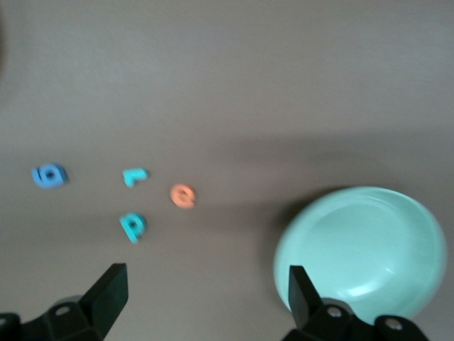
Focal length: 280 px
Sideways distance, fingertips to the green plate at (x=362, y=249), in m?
0.178 m right
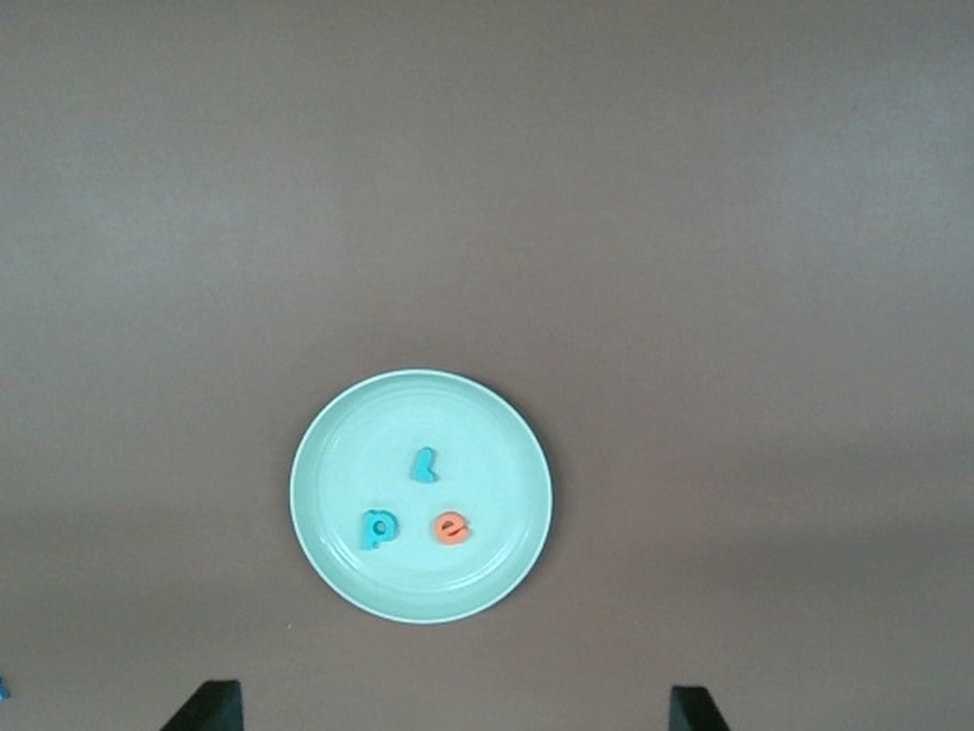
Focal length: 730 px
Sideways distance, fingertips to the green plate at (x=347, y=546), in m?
0.115 m left
